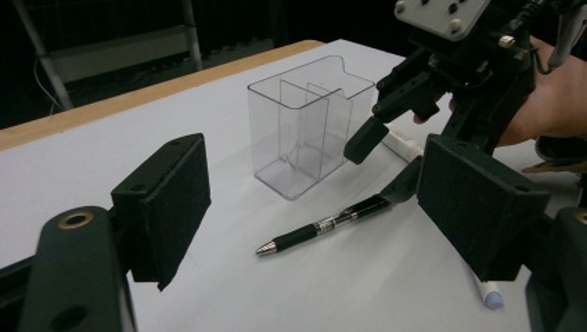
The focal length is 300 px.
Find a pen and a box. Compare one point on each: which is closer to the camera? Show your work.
Pen: pixel (366, 206), depth ≈ 28.1 cm
Box: pixel (301, 137), depth ≈ 25.5 cm
Compare the depths: 25.5 < 28.1
Answer: box
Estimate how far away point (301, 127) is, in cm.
24.8
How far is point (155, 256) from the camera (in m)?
0.074
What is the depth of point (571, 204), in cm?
30.4
